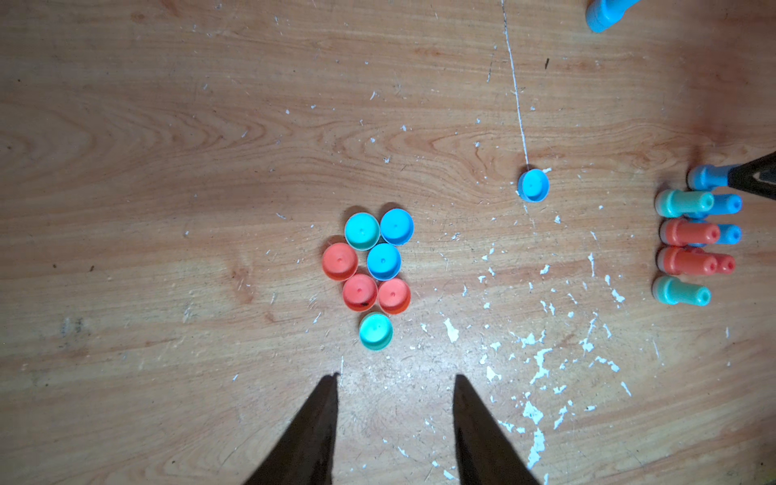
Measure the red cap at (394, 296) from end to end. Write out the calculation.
Real size ≈ 2.6 cm
Edges: (389, 280), (400, 313)
Apparent size = √((400 - 389)² + (313 - 280)²) = 35 px
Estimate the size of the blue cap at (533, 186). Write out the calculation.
Real size ≈ 2.7 cm
Edges: (533, 169), (533, 202)
Apparent size = 202 - 169 = 33 px
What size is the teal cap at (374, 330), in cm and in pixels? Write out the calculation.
Real size ≈ 2.6 cm
Edges: (360, 328), (392, 334)
Apparent size = √((392 - 360)² + (334 - 328)²) = 33 px
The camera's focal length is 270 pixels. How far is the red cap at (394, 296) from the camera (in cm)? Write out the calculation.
Distance from the camera = focal length × real size / apparent size = 270 × 2.6 / 35 = 20.1 cm
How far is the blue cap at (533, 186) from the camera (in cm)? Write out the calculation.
Distance from the camera = focal length × real size / apparent size = 270 × 2.7 / 33 = 22.1 cm
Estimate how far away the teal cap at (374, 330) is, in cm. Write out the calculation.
Distance from the camera = focal length × real size / apparent size = 270 × 2.6 / 33 = 21.3 cm
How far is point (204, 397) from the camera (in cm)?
18.9
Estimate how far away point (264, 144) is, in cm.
19.3
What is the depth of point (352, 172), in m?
0.207
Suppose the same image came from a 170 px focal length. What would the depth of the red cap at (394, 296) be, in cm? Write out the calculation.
Distance from the camera = focal length × real size / apparent size = 170 × 2.6 / 35 = 12.6 cm
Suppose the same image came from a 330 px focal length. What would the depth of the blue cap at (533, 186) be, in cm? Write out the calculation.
Distance from the camera = focal length × real size / apparent size = 330 × 2.7 / 33 = 27.0 cm
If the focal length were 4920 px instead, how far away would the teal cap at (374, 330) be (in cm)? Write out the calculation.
Distance from the camera = focal length × real size / apparent size = 4920 × 2.6 / 33 = 387.6 cm
